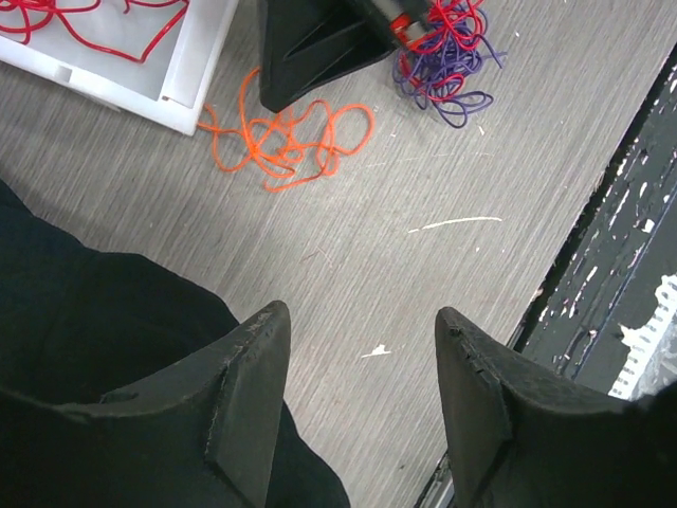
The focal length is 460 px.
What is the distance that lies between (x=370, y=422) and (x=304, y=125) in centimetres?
24.0

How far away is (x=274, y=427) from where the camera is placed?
12.5 centimetres

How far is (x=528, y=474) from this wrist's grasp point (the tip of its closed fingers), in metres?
0.090

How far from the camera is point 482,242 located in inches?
14.42

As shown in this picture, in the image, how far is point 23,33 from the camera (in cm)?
29.2

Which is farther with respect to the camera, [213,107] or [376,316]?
[376,316]

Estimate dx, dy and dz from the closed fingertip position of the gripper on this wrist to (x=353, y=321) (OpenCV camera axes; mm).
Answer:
(5, 34, 208)

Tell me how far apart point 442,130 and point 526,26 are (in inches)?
4.16

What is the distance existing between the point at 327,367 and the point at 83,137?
0.235 meters

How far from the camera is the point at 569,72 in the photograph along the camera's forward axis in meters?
0.358

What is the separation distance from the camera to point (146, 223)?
1.060 feet

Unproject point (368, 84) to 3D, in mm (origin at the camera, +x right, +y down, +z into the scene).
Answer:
(23, -124, 334)

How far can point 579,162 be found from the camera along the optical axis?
0.370 m

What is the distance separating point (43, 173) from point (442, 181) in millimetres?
277

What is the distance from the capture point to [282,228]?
0.339 m

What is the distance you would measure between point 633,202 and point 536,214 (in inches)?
3.77

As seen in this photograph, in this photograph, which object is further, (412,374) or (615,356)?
(615,356)

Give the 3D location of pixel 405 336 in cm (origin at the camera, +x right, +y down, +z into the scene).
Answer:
(5.5, 6.6, 36.7)

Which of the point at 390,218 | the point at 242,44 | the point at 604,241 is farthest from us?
the point at 604,241

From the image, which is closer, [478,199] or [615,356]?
[478,199]

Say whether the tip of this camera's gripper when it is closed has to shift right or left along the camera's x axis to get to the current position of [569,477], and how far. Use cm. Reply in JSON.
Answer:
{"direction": "right", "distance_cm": 2.1}

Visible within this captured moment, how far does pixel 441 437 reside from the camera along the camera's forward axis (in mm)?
384

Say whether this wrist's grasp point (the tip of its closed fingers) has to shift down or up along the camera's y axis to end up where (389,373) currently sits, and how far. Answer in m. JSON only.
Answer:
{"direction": "down", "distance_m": 0.078}

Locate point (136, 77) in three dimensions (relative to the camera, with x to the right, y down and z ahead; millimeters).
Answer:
(-130, -115, 305)

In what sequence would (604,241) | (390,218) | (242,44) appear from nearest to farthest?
1. (242,44)
2. (390,218)
3. (604,241)

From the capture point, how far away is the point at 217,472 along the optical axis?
0.078m

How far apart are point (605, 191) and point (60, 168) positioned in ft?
1.371
